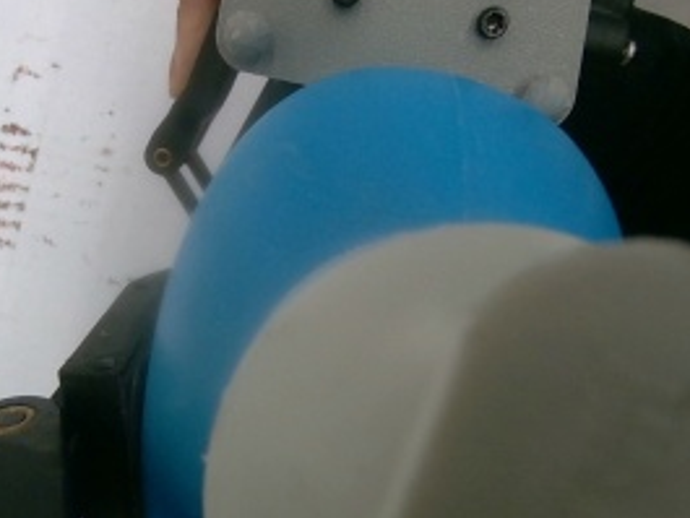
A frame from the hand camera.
Measured from the camera, the surface at column 456, row 29 is 127 millimeters away.
Between the surface at column 298, row 19 and the surface at column 670, row 89, the one that lies farther from the camera is the surface at column 670, row 89.
The segment joining the surface at column 298, row 19 and the surface at column 456, row 29 has a length of 35 millimeters.
